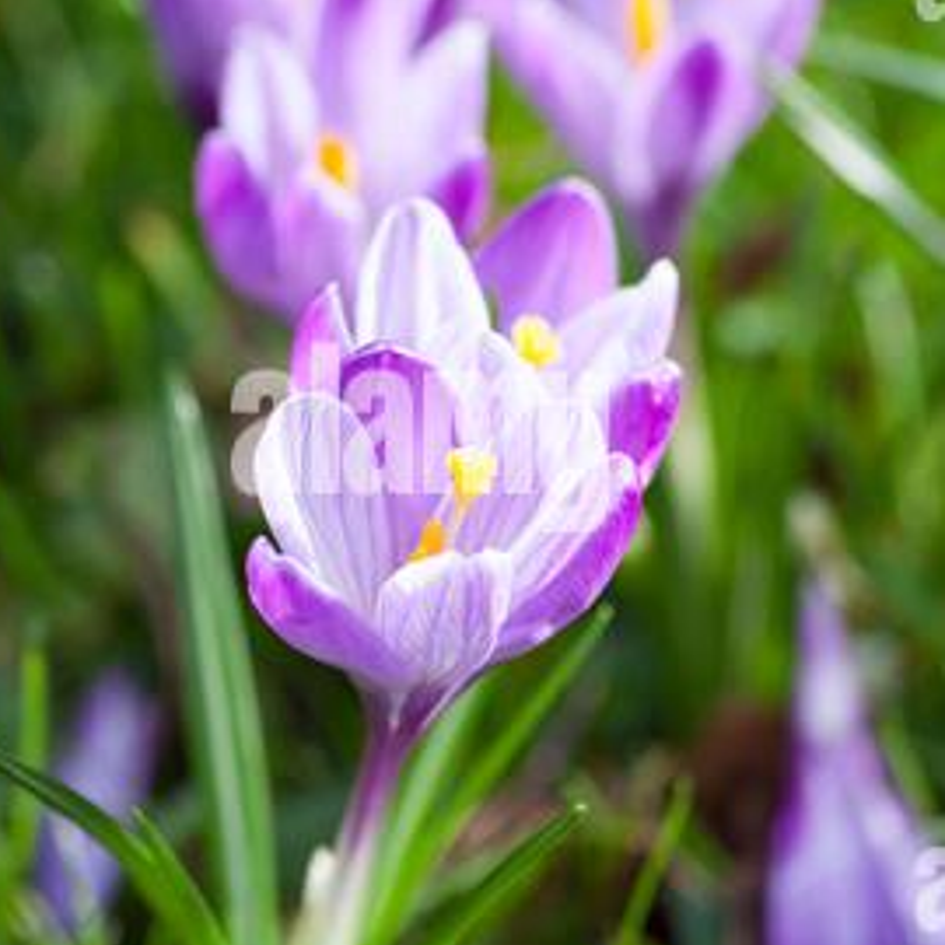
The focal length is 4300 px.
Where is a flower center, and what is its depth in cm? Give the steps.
Pixel: (460, 498)
Endpoints: (414, 561), (481, 449)
Apparent size = √((481 - 414)² + (561 - 449)²) = 131 px
True size ≈ 1.3 cm
Distance = focal length · true size / apparent size = 4300 · 1.3 / 131 = 42.7 cm
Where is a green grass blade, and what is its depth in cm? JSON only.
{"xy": [222, 698], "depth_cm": 51.0}
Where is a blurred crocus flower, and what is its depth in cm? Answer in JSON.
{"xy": [670, 22], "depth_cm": 56.4}
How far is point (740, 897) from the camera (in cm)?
56.0
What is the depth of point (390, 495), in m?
0.451
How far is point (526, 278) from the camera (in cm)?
47.7
